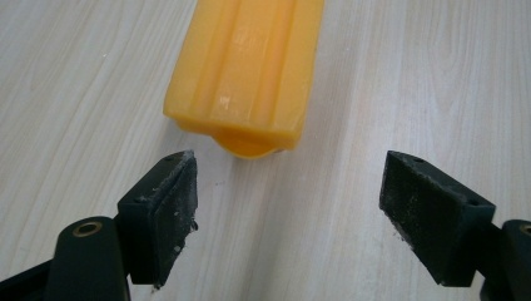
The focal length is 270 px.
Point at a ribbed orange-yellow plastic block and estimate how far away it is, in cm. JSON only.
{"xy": [241, 87], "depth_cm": 13.4}
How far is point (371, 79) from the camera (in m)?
0.228
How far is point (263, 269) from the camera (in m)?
0.189
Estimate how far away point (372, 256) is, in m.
0.187
